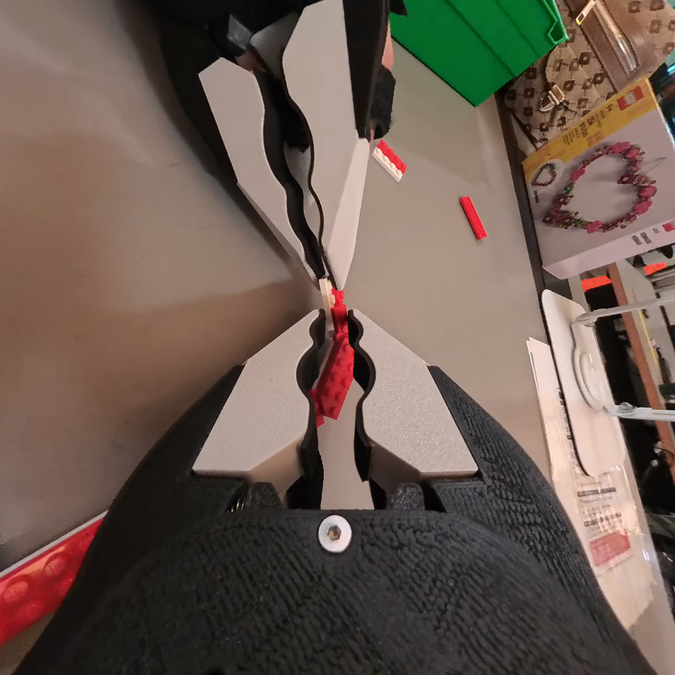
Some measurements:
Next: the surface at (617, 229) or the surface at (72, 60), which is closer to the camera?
The surface at (72, 60) is closer.
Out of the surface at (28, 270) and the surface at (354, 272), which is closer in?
Looks like the surface at (28, 270).
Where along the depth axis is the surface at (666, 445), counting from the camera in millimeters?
1074 mm or so.
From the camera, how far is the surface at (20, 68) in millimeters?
Somewhere near 115 mm.
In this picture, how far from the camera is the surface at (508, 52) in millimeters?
About 325 mm.
